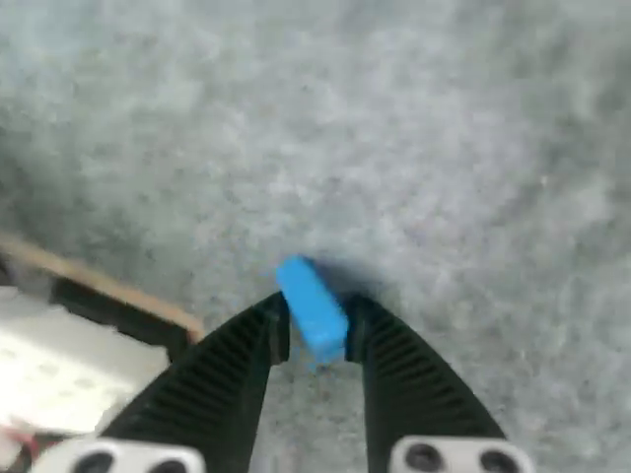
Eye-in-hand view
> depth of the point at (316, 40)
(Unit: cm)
8.5 cm
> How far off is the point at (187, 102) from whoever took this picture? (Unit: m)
0.094 m
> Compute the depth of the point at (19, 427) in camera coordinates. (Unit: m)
0.136 m
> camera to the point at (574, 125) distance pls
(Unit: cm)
8.6 cm
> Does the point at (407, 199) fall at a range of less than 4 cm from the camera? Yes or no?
No
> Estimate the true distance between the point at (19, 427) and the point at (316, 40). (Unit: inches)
5.6 in
